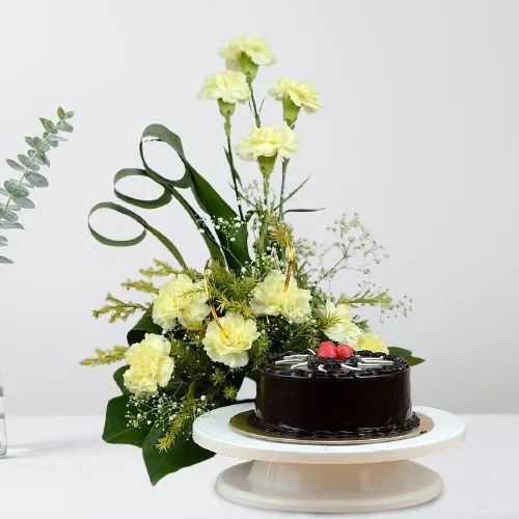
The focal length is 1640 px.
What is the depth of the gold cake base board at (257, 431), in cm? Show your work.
Edge pixels: (229, 425), (431, 428)
Physical span ≈ 20.1 cm
Span in the image = √((431 − 229)² + (428 − 425)²) = 202 px
Distance = focal length × physical span ÷ span in the image = 1640 × 20.1 ÷ 202 = 163.2 cm
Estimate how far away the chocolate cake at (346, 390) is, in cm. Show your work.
Edge pixels: (255, 398), (411, 398)
Physical span ≈ 15.8 cm
Span in the image = 411 − 255 = 156 px
Distance = focal length × physical span ÷ span in the image = 1640 × 15.8 ÷ 156 = 166.1 cm
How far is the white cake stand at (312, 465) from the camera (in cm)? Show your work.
Edge pixels: (192, 436), (462, 441)
Physical span ≈ 27.0 cm
Span in the image = √((462 − 192)² + (441 − 436)²) = 270 px
Distance = focal length × physical span ÷ span in the image = 1640 × 27.0 ÷ 270 = 164.0 cm
